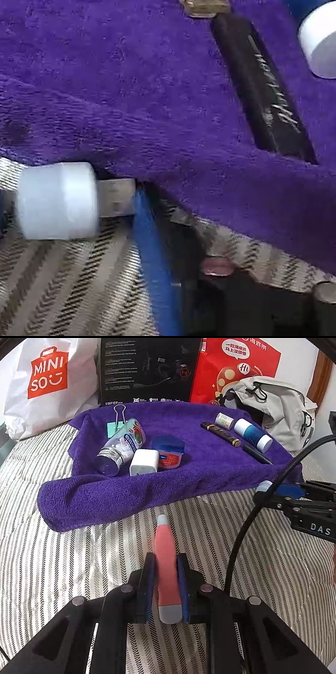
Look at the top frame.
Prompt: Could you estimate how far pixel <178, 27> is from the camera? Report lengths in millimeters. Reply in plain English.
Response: Looking through the camera, pixel <178, 27> is about 162 millimeters away.

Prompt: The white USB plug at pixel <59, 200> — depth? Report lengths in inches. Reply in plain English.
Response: The range from the camera to the white USB plug at pixel <59, 200> is 4.1 inches.

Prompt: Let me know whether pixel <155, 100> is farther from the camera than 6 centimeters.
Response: yes

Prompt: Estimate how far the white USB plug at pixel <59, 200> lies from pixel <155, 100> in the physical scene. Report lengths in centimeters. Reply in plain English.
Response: The segment joining pixel <155, 100> and the white USB plug at pixel <59, 200> has a length of 5.8 centimeters.

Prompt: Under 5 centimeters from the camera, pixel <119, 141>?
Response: no

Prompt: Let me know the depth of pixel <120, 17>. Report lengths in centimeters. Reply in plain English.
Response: The z-distance from the camera to pixel <120, 17> is 15.9 centimeters.

